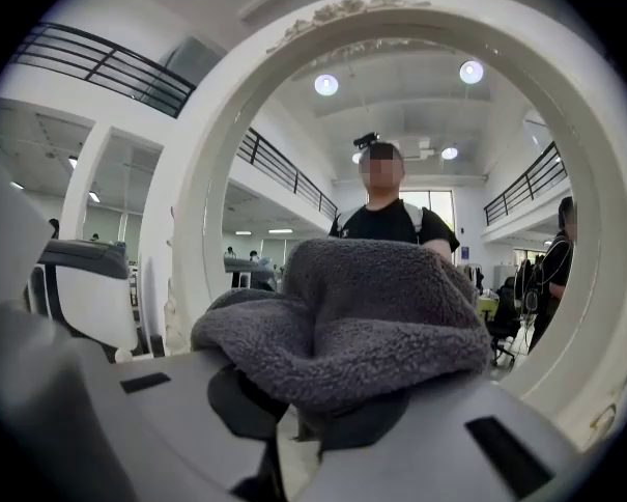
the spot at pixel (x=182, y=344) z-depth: 7 in
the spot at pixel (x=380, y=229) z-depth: 21 in
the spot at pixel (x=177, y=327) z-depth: 7 in
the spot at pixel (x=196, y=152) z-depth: 8 in
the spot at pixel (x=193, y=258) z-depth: 7 in
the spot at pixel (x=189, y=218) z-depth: 7 in
